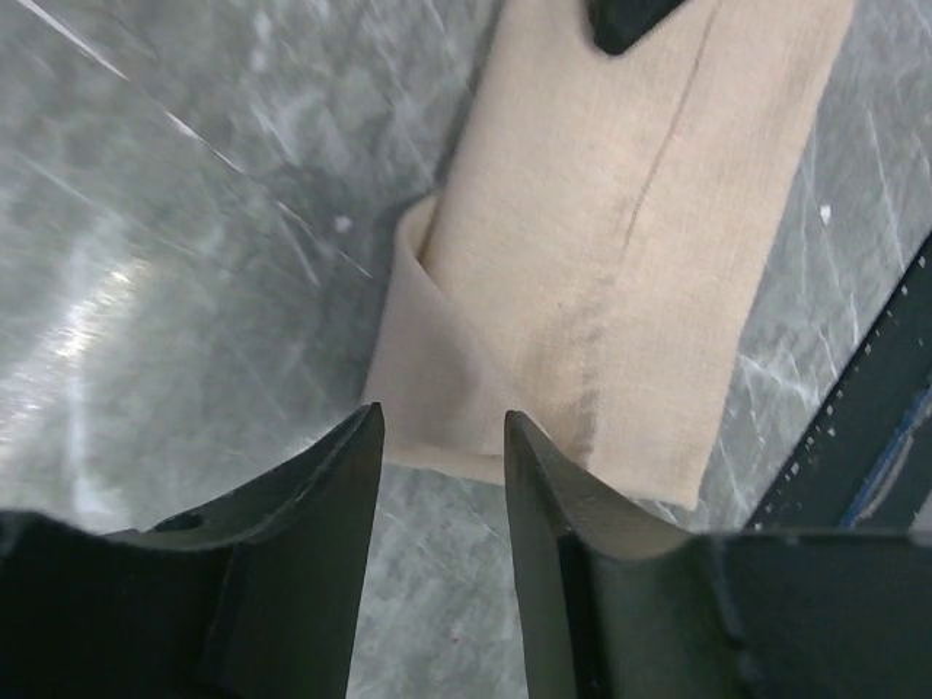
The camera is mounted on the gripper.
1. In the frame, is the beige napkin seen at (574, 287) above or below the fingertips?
In the frame, the beige napkin seen at (574, 287) is above the fingertips.
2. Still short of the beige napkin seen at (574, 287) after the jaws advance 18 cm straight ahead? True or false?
False.
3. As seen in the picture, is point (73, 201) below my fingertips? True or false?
False.
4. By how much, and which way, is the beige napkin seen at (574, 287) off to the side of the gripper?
1.9 in right, approximately.
